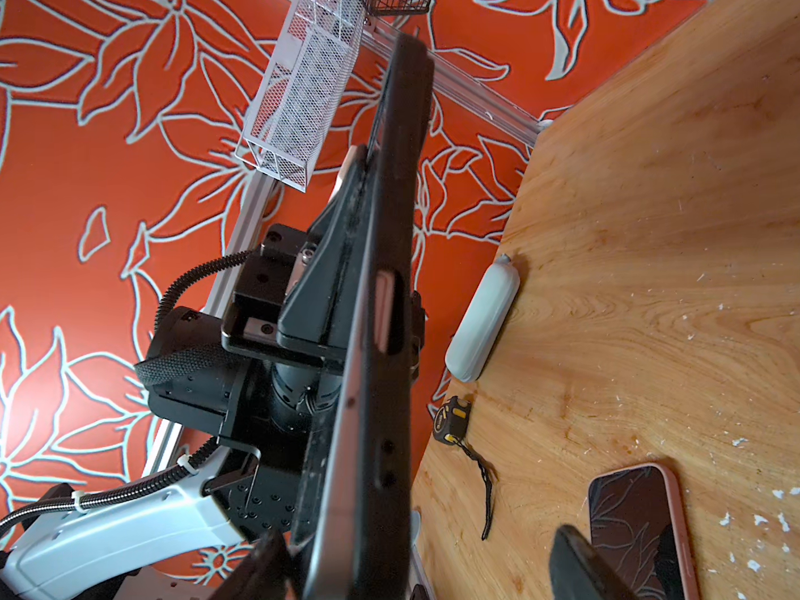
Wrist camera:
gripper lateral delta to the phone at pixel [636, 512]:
15.0 cm right
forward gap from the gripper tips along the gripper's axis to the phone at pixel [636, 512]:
12.7 cm
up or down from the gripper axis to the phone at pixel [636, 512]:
down
